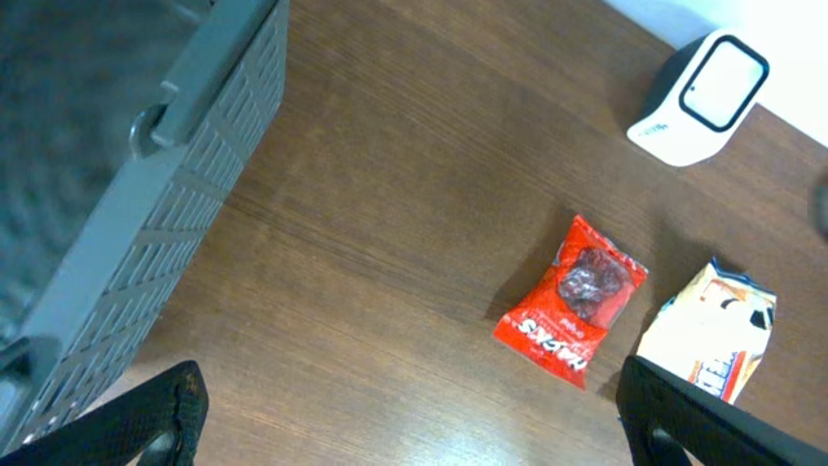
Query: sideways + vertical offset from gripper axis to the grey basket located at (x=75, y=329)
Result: In the tool frame, pointing the fingers straight at the grey basket located at (x=75, y=329) calls for a shift of 0.120 m to the left and 0.023 m down.
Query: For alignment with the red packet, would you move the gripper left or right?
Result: To line up with the red packet, the gripper must shift right.
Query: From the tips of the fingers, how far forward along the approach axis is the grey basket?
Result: The forward offset of the grey basket from the gripper's fingertips along the gripper's axis is 0.047 m.
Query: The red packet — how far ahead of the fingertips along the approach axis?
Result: The axial distance from the jaws to the red packet is 0.286 m.
